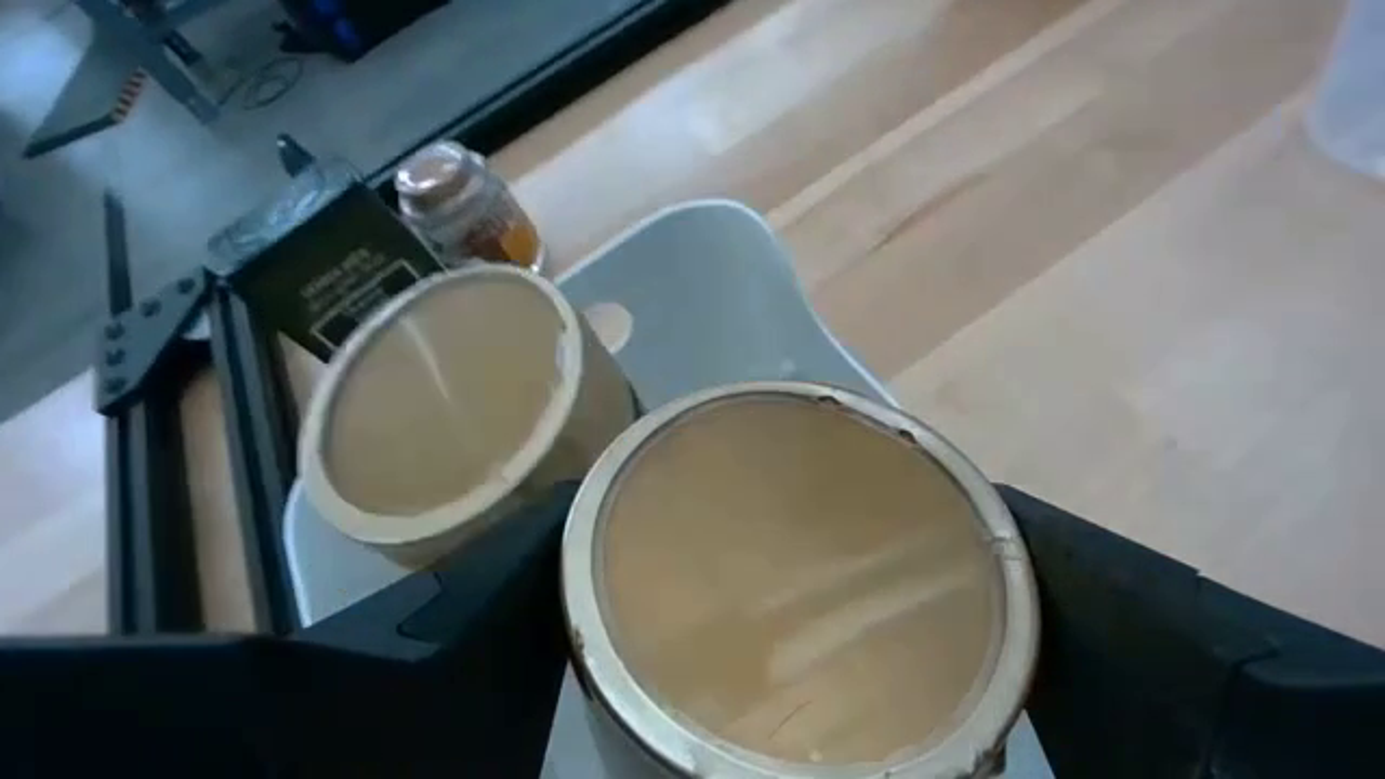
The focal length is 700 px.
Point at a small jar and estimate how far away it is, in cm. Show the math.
Position in the image: (462, 200)
Edge pixels: (434, 245), (505, 184)
Size in pixels = sqrt((505 - 434)^2 + (245 - 184)^2) = 94 px
True size: about 3.7 cm
Depth = focal length * true size / size in pixels = 700 * 3.7 / 94 = 27.6 cm
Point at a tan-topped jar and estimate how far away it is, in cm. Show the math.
Position in the image: (790, 583)
Edge pixels: (561, 579), (1033, 579)
Size in pixels = 1033 - 561 = 472 px
True size: about 5.5 cm
Depth = focal length * true size / size in pixels = 700 * 5.5 / 472 = 8.2 cm
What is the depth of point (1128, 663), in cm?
7.2
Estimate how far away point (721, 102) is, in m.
0.331
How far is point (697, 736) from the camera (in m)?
0.071
